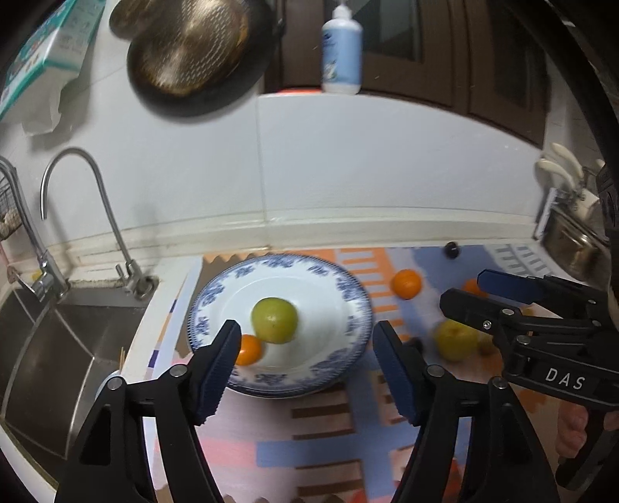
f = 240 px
What's the distance from my viewpoint to the blue-patterned white plate at (329,294)?
A. 0.426 m B. 0.148 m C. 0.299 m D. 0.210 m
Answer:
C. 0.299 m
Give the depth of the yellow-green fruit at (275,320) relative to the camera.
A. 0.037 m B. 0.067 m C. 0.222 m D. 0.122 m
Answer:
C. 0.222 m
Order the surface at (255,409) and the white tiled wall at (348,163) by distance to the camera: which is closest?
A. the surface at (255,409) B. the white tiled wall at (348,163)
Answer:
A. the surface at (255,409)
Would the yellow fruit at (457,341) be more than 0.5 m from the camera in this shot?
A. Yes B. No
Answer:
B. No
Work out how far the surface at (352,143) is from the camera's viewpoint.
A. 0.188 m B. 0.542 m C. 0.919 m D. 0.319 m
Answer:
D. 0.319 m
